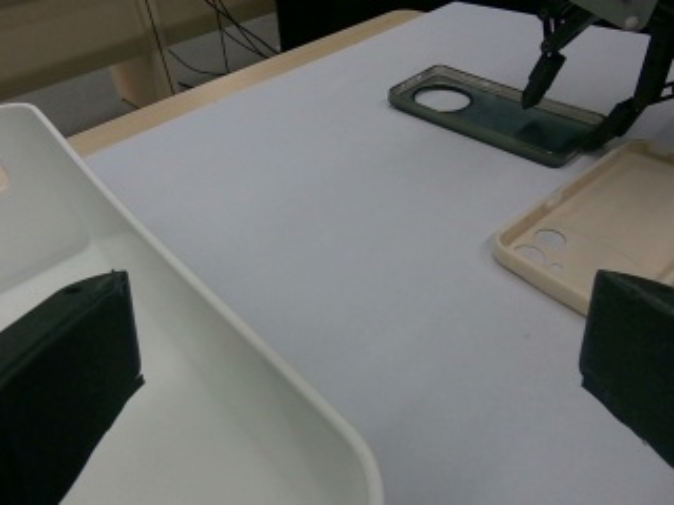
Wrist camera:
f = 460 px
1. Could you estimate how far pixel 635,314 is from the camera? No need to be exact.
8 cm
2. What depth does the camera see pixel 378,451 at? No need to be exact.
19 cm
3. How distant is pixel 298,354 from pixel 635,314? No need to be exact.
17 cm
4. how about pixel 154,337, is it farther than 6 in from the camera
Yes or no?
Yes
